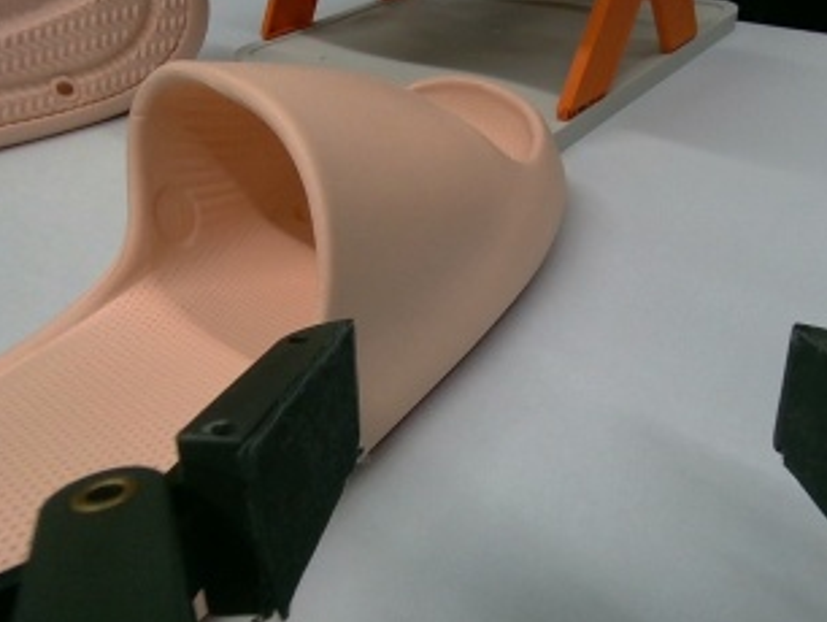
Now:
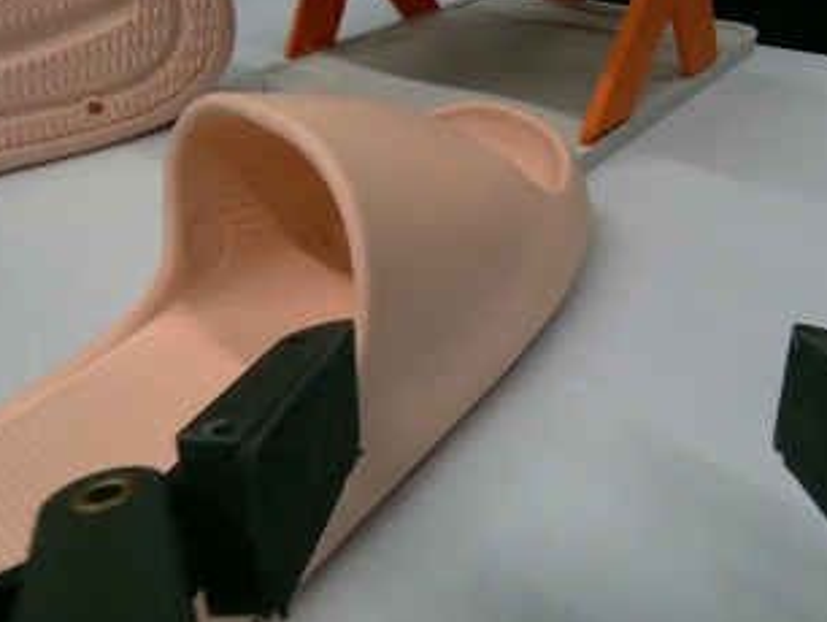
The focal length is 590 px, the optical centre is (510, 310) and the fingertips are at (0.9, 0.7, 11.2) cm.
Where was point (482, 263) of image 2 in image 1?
[450, 234]
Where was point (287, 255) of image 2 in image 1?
[258, 230]
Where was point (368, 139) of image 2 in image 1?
[336, 110]
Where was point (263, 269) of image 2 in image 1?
[233, 244]
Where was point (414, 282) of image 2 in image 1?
[380, 254]
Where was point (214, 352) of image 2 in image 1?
[182, 326]
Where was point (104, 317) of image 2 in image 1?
[69, 293]
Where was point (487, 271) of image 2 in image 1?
[456, 243]
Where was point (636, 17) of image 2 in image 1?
out of view
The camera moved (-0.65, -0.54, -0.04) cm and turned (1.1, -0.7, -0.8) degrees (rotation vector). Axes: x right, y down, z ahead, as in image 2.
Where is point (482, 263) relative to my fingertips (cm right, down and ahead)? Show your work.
Match in image 1: (450, 234)
Lens distortion: small
With the camera's turn undone = (450, 234) rotated by (-1.1, 0.7, 0.8) degrees = (458, 245)
Shift in x = 458 - 482 = -24 px
Pixels from centre = 458 - 510 = -52 px
Depth = (focal length * move right - pixels from centre * move ahead) / shift = (590 * (-0.65) - (-52) * (-0.04)) / (-24) = (-383.5 - 2.08) / (-24) = -385.58 / (-24) = 16.1 cm
Right of the camera = (x - centre x) * depth / focal length = (482 - 510) * 16.1 / 590 = -0.8 cm
Down from the camera = (y - centre y) * depth / focal length = (263 - 310) * 16.1 / 590 = -1.3 cm
Offset = (right, down, depth) - fingertips = (-0.8, -1.3, 16.1) - (0.9, 0.7, 11.2) = (-1.7, -2.0, 4.9) cm
Between the fingers? no
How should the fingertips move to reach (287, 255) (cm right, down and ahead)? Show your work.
Match in image 1: (258, 230)
Lens distortion: small
With the camera's turn undone = (258, 230) rotated by (-1.1, 0.7, 0.8) degrees = (268, 238)
Shift in x = 268 - 287 = -19 px
Pixels from centre = 268 - 510 = -242 px
Depth = (focal length * move right - pixels from centre * move ahead) / shift = (590 * (-0.65) - (-242) * (-0.04)) / (-19) = (-383.5 - 9.68) / (-19) = -393.18 / (-19) = 20.7 cm
Right of the camera = (x - centre x) * depth / focal length = (287 - 510) * 20.7 / 590 = -7.8 cm
Down from the camera = (y - centre y) * depth / focal length = (255 - 310) * 20.7 / 590 = -1.9 cm
Offset = (right, down, depth) - fingertips = (-7.8, -1.9, 20.7) - (0.9, 0.7, 11.2) = (-8.7, -2.6, 9.5) cm
Between the fingers? no
